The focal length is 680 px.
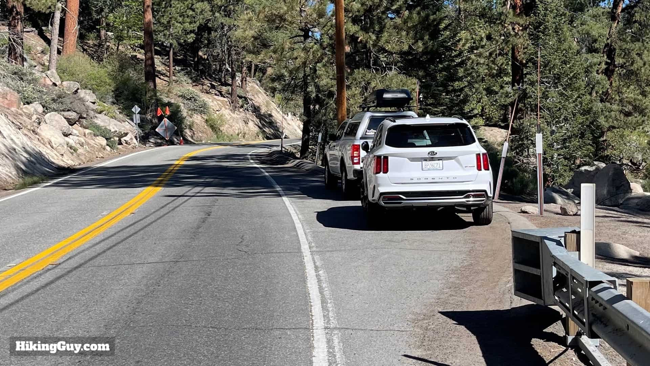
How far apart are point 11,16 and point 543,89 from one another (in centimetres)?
3575

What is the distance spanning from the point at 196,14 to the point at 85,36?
13367 millimetres

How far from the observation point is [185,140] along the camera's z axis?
200 feet

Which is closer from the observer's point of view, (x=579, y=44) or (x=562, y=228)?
(x=562, y=228)

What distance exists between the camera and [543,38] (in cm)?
2930

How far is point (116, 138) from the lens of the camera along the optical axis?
1678 inches

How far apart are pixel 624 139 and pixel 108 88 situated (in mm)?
36466

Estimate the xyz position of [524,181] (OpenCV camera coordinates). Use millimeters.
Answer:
(7454, -44, 25234)

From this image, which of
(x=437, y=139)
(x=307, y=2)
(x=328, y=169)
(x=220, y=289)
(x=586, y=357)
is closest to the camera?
(x=586, y=357)

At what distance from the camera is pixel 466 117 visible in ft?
112

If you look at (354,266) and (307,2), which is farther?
(307,2)

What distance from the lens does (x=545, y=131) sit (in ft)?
94.6

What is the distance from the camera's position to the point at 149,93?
2157 inches

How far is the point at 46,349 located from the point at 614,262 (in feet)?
22.2

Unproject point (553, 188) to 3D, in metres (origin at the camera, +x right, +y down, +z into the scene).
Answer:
(6.66, 0.15, 19.70)

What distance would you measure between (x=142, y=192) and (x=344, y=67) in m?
8.45

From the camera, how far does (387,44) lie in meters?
29.0

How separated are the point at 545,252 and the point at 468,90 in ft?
93.0

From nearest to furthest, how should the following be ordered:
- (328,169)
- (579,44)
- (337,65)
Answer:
(328,169) < (337,65) < (579,44)

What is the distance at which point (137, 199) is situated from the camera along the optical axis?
54.1 ft

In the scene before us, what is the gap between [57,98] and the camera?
1492 inches

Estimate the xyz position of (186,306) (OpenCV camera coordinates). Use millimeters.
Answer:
(-1392, 1239, 6793)

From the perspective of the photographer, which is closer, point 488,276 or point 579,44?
point 488,276
